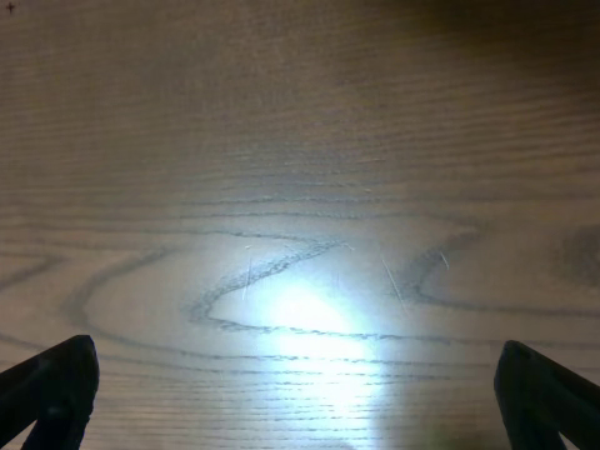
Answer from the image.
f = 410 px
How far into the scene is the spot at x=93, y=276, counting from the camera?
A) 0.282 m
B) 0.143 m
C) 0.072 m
A)
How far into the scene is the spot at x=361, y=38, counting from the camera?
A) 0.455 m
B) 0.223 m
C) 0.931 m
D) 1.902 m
B)
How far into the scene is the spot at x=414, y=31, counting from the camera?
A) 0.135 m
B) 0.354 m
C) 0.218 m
C)
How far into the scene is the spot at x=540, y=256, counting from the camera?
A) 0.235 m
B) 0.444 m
A)
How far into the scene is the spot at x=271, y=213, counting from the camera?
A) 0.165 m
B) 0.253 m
B)
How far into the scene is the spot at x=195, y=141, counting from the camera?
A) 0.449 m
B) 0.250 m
B)
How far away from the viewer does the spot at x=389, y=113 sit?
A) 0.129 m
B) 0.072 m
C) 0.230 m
C)
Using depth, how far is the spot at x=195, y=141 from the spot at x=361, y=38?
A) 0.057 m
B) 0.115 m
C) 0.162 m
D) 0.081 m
B)
